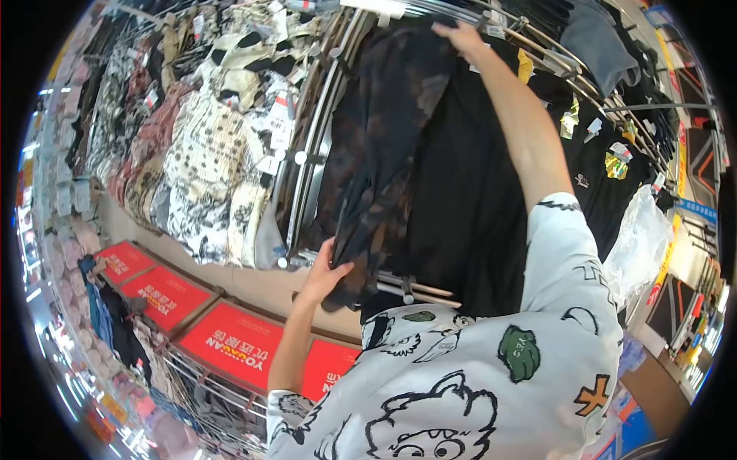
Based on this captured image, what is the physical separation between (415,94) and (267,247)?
1.457 ft

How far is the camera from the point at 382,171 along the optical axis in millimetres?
463

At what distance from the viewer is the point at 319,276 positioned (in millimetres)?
438

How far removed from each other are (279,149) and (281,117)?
0.071 meters

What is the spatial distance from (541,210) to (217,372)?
1.431m

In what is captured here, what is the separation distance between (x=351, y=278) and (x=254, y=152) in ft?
1.139

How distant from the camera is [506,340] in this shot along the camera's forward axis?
204mm

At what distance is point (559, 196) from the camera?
0.199 m

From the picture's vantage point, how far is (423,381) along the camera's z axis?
22.4cm

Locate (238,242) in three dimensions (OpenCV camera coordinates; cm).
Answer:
(-31.5, 4.0, 47.5)

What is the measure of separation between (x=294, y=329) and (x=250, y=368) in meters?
0.984

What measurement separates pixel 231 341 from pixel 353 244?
1181mm

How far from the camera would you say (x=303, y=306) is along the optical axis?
15.63 inches

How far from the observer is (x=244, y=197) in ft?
1.551

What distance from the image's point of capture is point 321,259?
0.455 meters

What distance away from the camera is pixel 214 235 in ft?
1.468

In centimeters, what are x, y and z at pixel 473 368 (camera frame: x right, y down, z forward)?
(9.7, 14.3, 19.0)

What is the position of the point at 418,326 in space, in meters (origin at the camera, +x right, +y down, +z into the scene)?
(0.094, 0.226, 0.489)
